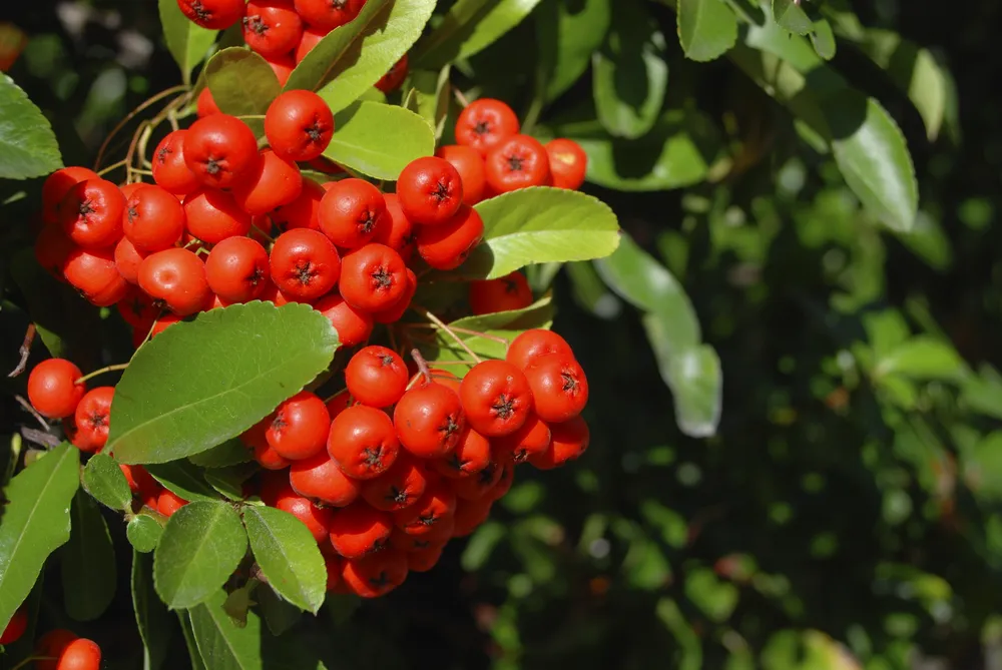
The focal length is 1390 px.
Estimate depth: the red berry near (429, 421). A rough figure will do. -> 147 mm.
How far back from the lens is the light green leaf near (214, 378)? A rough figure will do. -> 153 mm.
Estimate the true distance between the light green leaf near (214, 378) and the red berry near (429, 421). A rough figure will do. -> 25 mm.
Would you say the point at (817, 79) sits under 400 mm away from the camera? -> Yes.
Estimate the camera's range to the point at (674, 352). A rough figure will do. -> 215 mm.
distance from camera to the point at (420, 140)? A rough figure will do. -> 159 mm.
